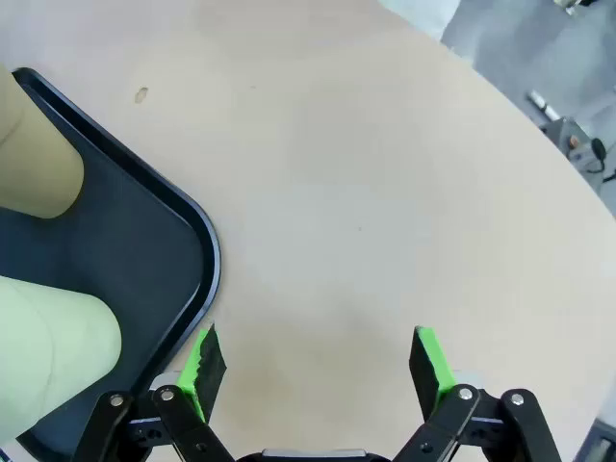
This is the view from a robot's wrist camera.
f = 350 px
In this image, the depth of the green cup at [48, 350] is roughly 12.0cm.
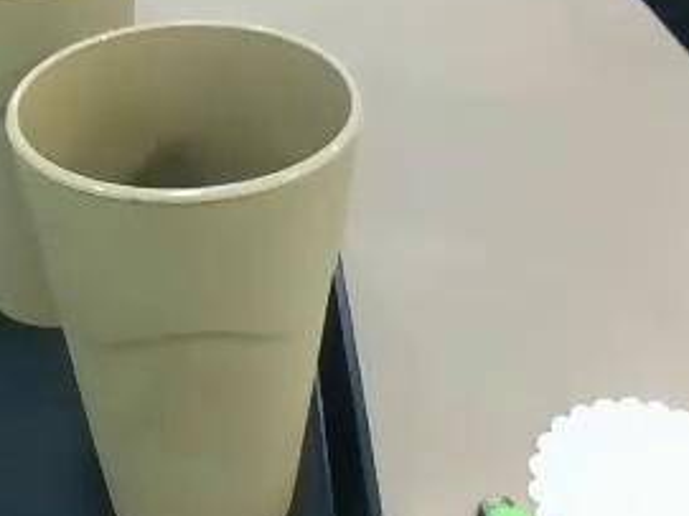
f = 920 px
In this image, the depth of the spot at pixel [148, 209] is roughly 18.7cm.
